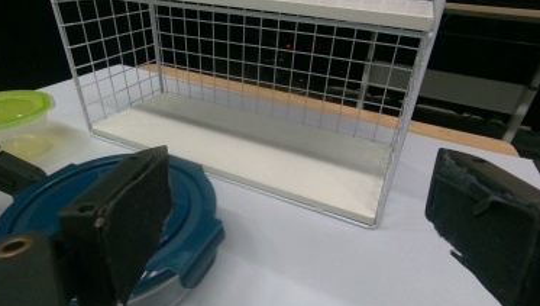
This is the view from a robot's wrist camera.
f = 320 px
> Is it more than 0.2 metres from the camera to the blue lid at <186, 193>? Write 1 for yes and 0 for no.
1
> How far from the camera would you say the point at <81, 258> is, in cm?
~6.2 centimetres
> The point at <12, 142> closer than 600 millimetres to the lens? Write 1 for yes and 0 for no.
1
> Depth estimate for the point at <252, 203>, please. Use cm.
~33.9 centimetres
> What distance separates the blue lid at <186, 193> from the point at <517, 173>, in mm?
~425 millimetres
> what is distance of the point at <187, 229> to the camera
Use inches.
~8.6 inches
